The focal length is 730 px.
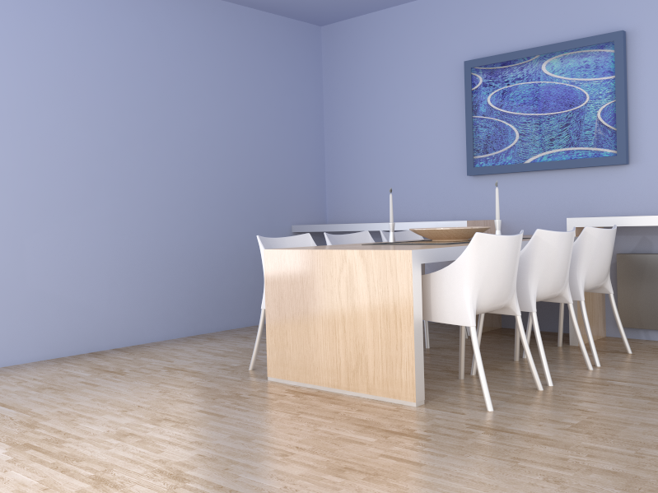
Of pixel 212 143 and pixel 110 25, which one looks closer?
pixel 110 25

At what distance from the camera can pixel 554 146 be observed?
17.1ft

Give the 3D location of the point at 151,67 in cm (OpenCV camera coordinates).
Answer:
(-132, -134, 546)

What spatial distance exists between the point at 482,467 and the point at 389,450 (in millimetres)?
368

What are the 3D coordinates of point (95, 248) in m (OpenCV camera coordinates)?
(-1.63, 0.02, 5.14)

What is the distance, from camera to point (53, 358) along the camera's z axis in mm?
4918

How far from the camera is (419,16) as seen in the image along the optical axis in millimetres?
6048

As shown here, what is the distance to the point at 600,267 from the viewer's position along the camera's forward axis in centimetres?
426

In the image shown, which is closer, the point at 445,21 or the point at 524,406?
the point at 524,406

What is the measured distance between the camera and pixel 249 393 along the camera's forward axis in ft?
12.3

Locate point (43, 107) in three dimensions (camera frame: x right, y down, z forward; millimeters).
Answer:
(-1890, -922, 4858)

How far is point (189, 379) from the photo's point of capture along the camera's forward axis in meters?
4.10

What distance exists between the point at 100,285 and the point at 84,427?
211 centimetres

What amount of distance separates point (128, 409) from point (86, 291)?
183 centimetres

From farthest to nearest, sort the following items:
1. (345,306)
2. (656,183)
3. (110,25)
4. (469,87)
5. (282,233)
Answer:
(282,233)
(469,87)
(110,25)
(656,183)
(345,306)

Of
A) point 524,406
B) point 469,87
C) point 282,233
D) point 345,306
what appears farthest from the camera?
point 282,233

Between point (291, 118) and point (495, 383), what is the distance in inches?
139

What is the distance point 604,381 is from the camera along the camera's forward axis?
12.2 ft

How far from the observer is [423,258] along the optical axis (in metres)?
3.39

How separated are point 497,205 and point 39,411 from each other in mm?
2593

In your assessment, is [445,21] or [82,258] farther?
[445,21]

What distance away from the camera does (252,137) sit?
20.3ft

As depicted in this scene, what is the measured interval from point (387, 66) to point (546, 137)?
168 centimetres
